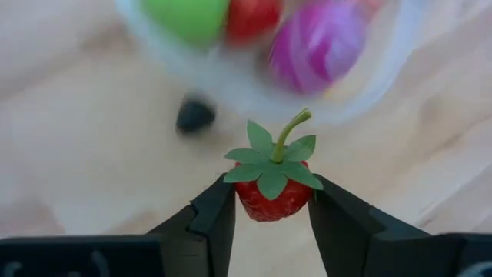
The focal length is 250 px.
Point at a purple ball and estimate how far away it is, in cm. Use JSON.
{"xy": [320, 38], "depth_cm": 13.9}
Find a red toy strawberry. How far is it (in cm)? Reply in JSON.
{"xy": [275, 181], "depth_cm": 9.0}
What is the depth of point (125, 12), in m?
0.143
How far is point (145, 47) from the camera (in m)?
0.148
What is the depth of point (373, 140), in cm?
22.1
